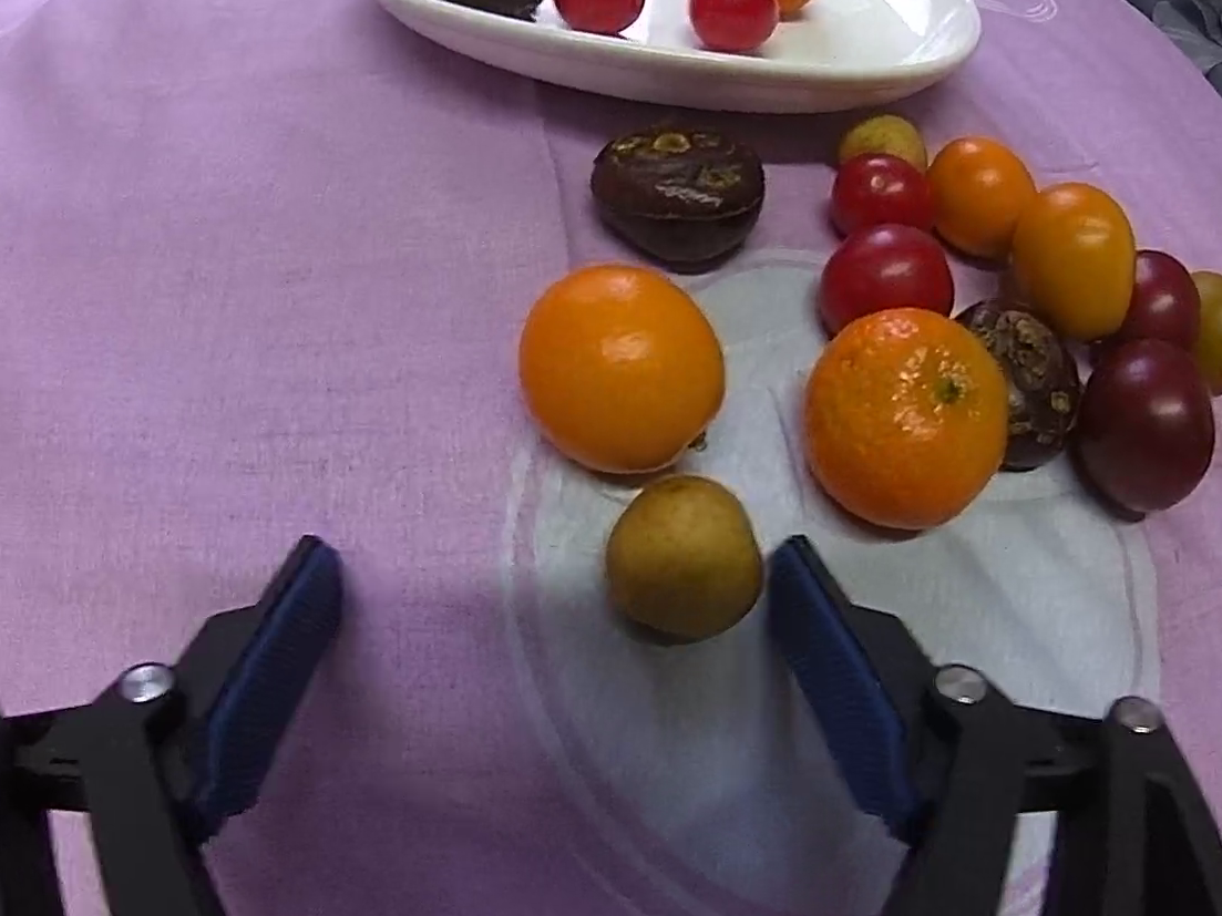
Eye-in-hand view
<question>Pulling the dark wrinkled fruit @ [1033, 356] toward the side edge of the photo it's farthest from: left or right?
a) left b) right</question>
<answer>a</answer>
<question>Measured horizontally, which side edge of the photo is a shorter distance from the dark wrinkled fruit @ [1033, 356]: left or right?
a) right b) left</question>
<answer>a</answer>
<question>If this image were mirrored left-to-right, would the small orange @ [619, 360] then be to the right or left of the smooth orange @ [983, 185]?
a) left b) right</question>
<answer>b</answer>
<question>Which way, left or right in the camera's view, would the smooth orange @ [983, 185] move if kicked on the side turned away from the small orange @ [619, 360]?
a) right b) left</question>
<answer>b</answer>
